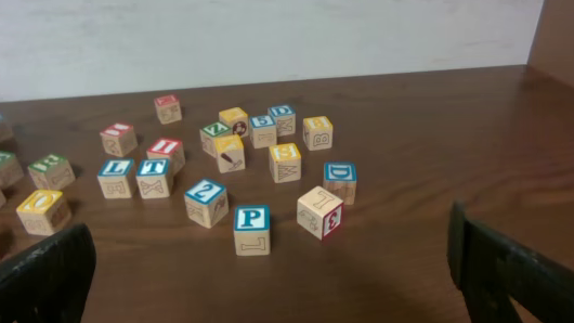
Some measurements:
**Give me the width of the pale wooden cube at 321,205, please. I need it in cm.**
4.2 centimetres

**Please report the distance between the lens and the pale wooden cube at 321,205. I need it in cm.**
30.9 centimetres

